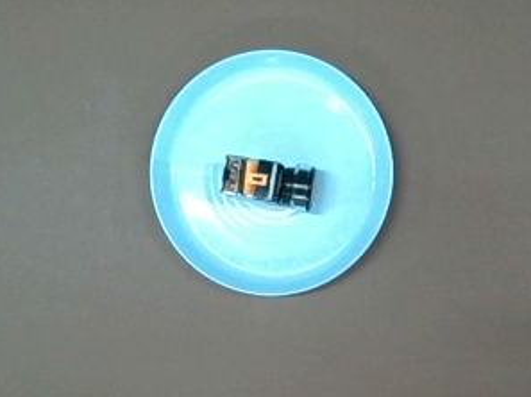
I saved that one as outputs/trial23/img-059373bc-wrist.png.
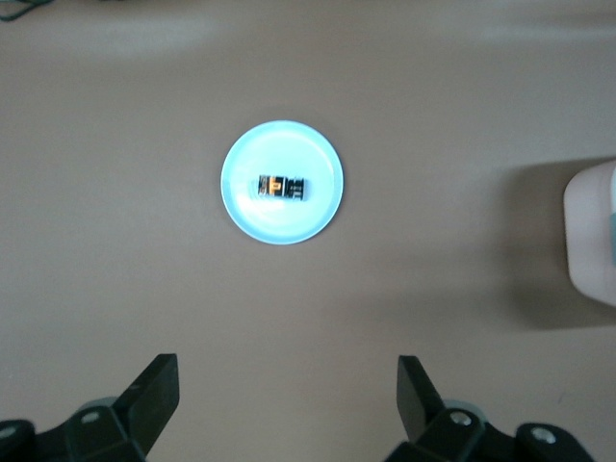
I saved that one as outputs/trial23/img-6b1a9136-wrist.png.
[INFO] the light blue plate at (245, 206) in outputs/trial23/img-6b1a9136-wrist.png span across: 18.8 centimetres
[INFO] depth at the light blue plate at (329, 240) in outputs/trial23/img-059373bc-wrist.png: 54.0 centimetres
